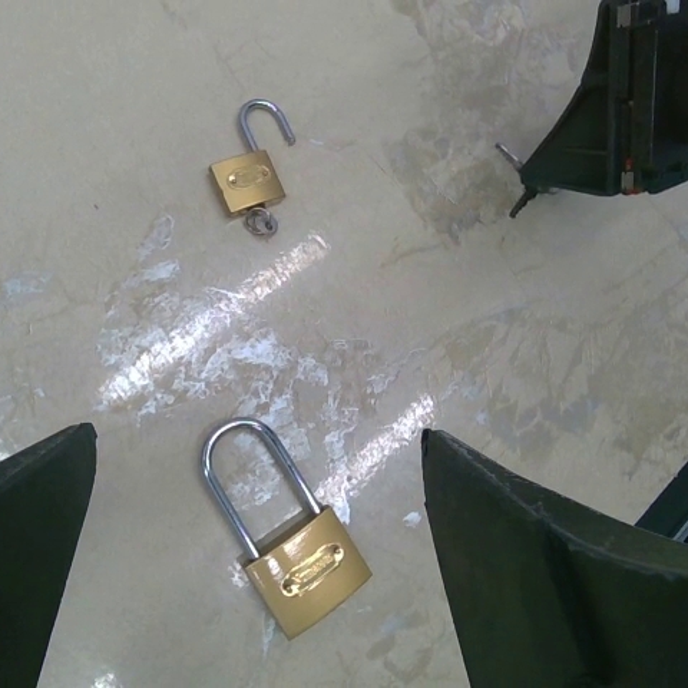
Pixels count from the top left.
Query: The brass padlock seen at [314, 569] — how long is it? No need to be exact.
Result: I make the brass padlock seen at [314, 569] about 0.11 m.
Query: The brass padlock seen at [314, 569] less wide than 0.026 m? Yes or no?
Result: No
